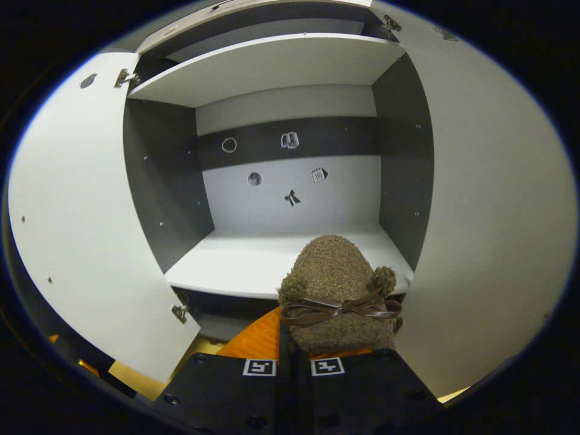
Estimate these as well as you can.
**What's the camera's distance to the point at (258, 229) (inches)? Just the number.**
22.1

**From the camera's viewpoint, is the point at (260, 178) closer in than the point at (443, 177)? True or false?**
false

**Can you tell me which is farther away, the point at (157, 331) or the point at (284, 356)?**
point at (157, 331)

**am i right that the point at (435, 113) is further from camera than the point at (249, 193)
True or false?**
false

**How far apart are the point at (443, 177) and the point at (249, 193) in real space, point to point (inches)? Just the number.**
18.7

